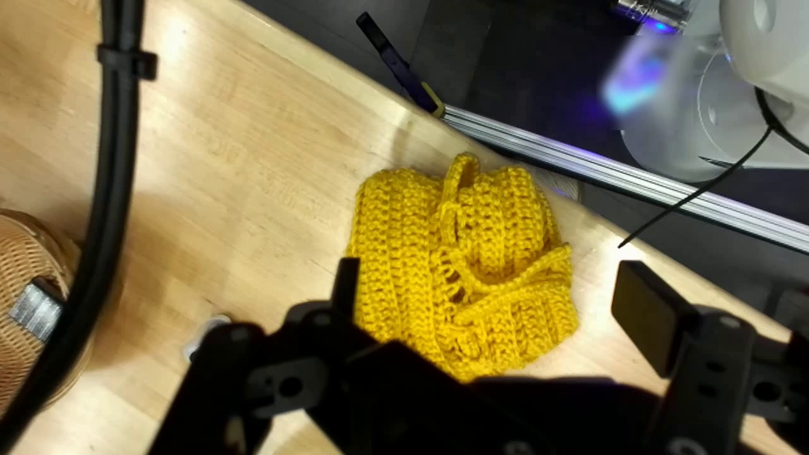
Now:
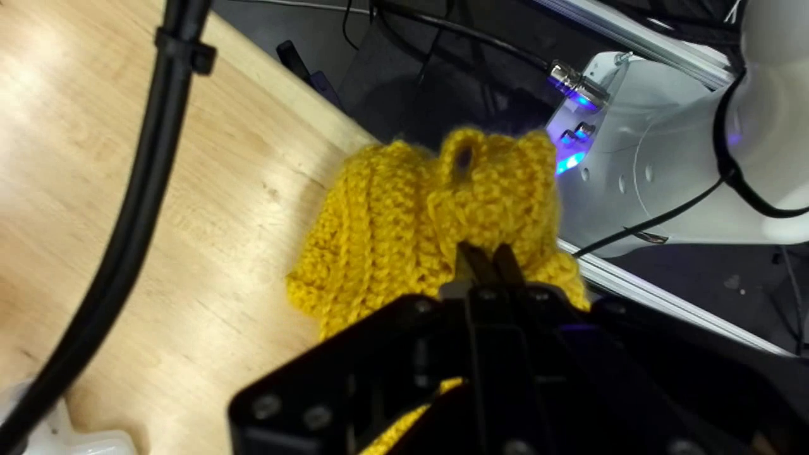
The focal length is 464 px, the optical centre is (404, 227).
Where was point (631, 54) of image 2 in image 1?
out of view
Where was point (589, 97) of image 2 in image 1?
[664, 20]
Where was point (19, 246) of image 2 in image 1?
[192, 230]
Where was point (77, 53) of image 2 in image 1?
[201, 84]
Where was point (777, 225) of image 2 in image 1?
out of view
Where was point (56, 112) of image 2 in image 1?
[196, 131]
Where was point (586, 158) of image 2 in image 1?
[657, 90]
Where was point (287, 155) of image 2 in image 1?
[360, 140]
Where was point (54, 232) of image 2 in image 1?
[211, 218]
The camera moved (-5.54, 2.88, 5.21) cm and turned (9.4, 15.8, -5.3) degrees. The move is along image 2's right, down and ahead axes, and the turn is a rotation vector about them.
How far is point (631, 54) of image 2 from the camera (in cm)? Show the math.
In image 1: out of view, so can't triangulate
Depth by eye ≈ 50.0 cm
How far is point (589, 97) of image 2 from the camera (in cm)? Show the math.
In image 1: (664, 20)
Lens distortion: small
With the camera's turn undone = (664, 20) rotated by (-9.4, -15.8, 5.3) degrees = (518, 137)
Parallax in x = 518 - 589 = -71 px
Pixels from centre = 518 - 404 = 114 px
Depth = (focal length * move right - pixels from centre * move ahead) / parallax = (464 * (-5.54) - 114 * 5.21) / (-71) = (-2570.56 - 593.94) / (-71) = -3164.5 / (-71) = 44.6 cm
